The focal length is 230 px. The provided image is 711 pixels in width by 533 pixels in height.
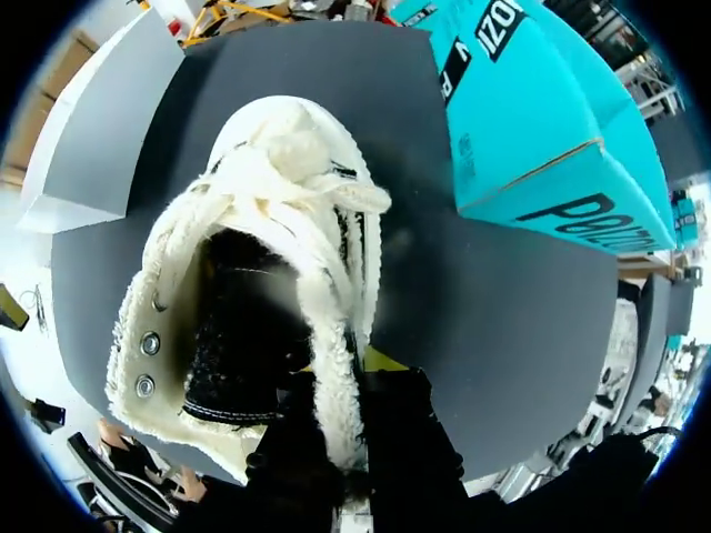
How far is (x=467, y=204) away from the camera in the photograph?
0.604 ft

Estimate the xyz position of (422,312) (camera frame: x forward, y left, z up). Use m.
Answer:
(0.203, -0.059, -0.044)

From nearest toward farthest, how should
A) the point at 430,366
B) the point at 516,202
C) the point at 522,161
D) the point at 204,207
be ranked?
the point at 204,207 < the point at 522,161 < the point at 516,202 < the point at 430,366

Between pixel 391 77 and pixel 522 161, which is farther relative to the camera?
pixel 391 77

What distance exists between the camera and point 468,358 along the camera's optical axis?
20.6cm

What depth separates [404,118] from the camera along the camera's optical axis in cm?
20.5

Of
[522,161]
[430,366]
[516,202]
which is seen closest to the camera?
[522,161]

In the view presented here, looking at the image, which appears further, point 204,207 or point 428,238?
point 428,238

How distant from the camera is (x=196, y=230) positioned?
69 mm

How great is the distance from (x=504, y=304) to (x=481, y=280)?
0.140 ft

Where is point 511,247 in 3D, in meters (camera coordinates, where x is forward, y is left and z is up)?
(0.210, -0.164, 0.018)

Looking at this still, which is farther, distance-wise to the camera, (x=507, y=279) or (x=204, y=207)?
(x=507, y=279)

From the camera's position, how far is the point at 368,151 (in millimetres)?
202

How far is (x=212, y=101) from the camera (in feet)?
0.631

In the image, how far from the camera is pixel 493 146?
135 millimetres

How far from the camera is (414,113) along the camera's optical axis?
0.675 ft

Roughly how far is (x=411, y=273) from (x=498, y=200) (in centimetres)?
9.7

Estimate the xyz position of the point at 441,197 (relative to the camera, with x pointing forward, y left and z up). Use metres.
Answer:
(0.206, -0.080, 0.063)

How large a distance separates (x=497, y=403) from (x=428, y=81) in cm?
39.4

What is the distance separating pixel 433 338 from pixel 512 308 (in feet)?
0.324

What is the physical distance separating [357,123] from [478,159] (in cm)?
11.9

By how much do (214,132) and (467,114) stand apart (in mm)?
256

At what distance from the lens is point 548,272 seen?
0.214 metres
